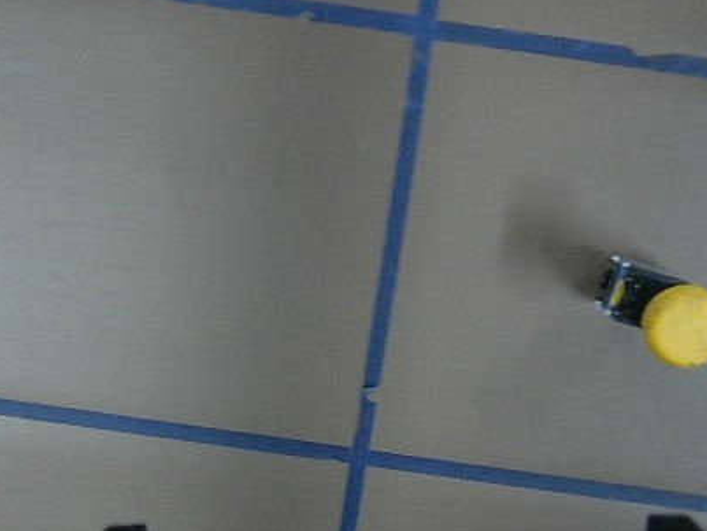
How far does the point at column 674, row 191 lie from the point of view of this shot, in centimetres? around 43.3 centimetres
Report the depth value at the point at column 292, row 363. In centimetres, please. around 45.5 centimetres
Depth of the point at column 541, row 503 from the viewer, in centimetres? around 47.4 centimetres
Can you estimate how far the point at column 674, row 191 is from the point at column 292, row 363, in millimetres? around 225 millimetres
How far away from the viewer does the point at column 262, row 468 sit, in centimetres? around 47.0 centimetres
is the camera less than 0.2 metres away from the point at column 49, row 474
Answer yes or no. no
